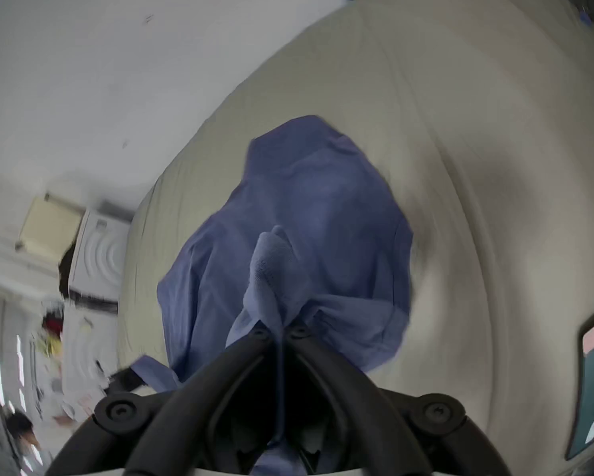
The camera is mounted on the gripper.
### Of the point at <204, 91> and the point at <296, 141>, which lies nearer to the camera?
Out of the point at <204, 91> and the point at <296, 141>, closest to the camera is the point at <296, 141>.

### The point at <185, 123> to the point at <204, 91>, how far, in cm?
Going straight from the point at <185, 123> to the point at <204, 91> covers 19.5 centimetres.

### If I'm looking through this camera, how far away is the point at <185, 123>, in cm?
The range from the camera to the point at <185, 123> is 88.2 centimetres.

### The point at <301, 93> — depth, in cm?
The camera sees the point at <301, 93> at a depth of 42.8 centimetres.

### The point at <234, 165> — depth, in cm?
From the viewpoint of this photo, the point at <234, 165> is 52.0 centimetres away.

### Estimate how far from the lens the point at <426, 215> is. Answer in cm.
The point at <426, 215> sits 21.7 centimetres from the camera.

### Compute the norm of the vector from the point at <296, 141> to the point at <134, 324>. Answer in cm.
The straight-line distance between the point at <296, 141> and the point at <134, 324> is 99.5 centimetres.

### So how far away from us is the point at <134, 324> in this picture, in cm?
From the lens, the point at <134, 324> is about 78.4 centimetres away.

